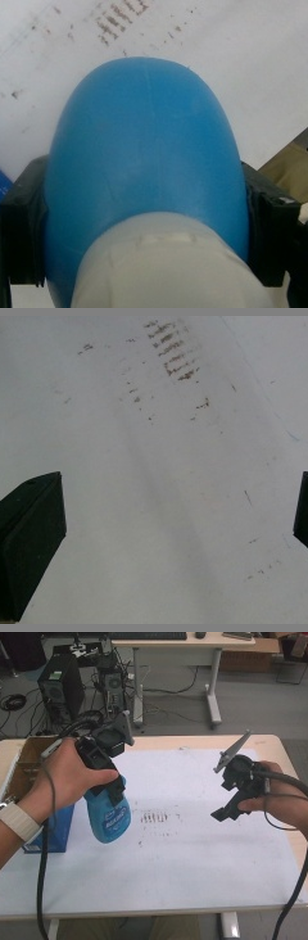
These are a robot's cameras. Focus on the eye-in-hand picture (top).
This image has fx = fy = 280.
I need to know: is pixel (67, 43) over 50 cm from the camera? No
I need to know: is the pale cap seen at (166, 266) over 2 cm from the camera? Yes
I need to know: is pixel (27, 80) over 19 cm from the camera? Yes
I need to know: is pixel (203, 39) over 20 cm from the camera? Yes
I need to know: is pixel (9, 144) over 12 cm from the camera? Yes
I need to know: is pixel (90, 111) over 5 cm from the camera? Yes
